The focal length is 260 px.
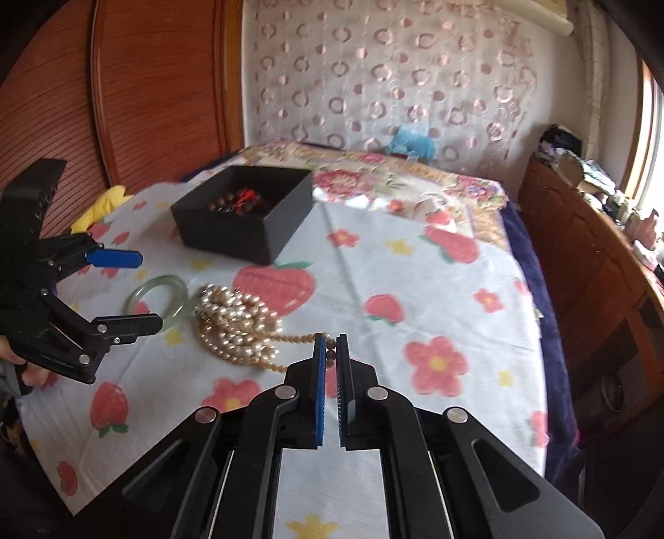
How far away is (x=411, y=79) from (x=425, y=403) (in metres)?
2.062

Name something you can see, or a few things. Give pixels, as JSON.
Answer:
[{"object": "yellow cloth", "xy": [103, 205]}, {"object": "thin bead strand", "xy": [296, 339]}]

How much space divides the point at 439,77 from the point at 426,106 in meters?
0.278

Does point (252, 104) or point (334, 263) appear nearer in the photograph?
point (334, 263)

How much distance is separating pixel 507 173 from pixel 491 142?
0.973 feet

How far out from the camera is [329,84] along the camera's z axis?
1575mm

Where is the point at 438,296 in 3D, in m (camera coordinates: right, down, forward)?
(0.103, 0.016, 0.230)

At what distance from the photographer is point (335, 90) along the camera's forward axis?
63.01 inches

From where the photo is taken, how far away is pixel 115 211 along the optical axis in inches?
13.88

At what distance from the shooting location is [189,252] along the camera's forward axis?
26.4 centimetres

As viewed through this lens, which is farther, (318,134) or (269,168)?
(318,134)

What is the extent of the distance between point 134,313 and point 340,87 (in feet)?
6.800

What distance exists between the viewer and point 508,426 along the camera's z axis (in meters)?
0.135

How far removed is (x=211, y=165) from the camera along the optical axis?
1.045 metres

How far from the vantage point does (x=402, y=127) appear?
1.695 metres

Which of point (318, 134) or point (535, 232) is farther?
point (318, 134)

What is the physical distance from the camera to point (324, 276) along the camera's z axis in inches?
9.60

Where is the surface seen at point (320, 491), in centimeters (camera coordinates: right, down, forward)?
(-0.6, 12.7, 11.4)
